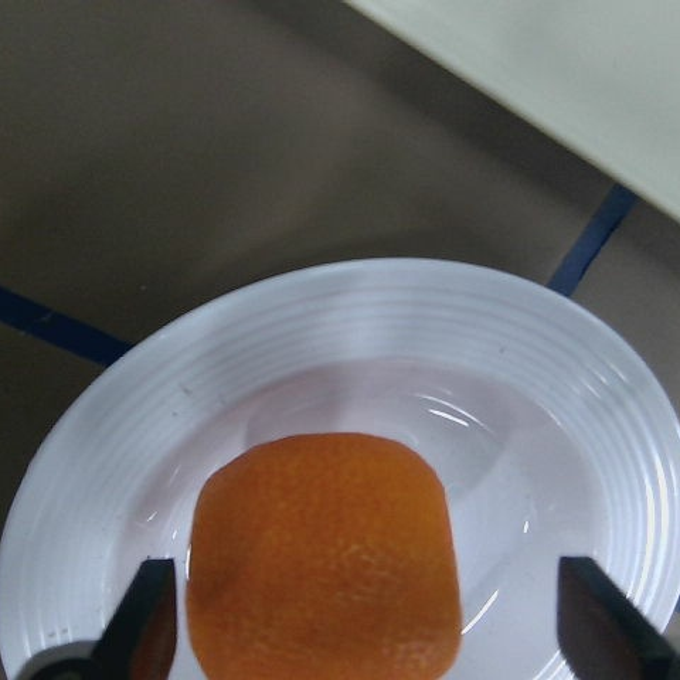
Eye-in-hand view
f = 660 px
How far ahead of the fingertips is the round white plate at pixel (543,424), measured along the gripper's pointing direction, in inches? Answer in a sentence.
Along the gripper's pointing direction, the round white plate at pixel (543,424) lies ahead of the fingertips by 2.0 inches.
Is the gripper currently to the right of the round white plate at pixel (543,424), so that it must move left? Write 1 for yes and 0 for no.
0
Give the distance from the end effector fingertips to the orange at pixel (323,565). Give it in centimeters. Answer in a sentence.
The distance from the fingertips to the orange at pixel (323,565) is 1.2 centimeters.
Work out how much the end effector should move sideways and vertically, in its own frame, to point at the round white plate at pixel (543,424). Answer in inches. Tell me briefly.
It's 2.4 inches right and 1.0 inches up.
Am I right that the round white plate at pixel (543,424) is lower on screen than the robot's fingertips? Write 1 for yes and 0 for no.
0.
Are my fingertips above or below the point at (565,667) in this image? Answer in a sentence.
The fingertips appear above the point at (565,667) in the image.
